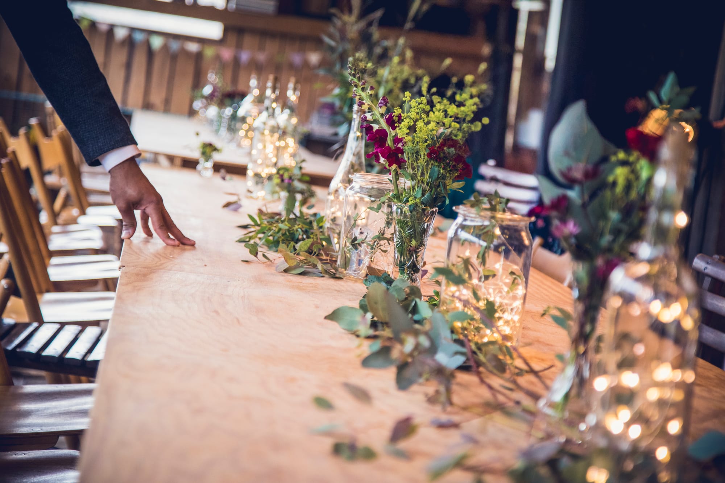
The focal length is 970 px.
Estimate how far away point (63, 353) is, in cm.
156.4
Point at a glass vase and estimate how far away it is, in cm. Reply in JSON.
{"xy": [577, 359], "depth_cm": 91.4}
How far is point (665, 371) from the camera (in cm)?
82.3
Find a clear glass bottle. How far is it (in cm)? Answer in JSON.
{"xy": [650, 331], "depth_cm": 82.4}
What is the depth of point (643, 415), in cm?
83.2
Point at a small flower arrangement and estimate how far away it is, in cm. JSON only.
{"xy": [420, 137], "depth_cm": 123.5}
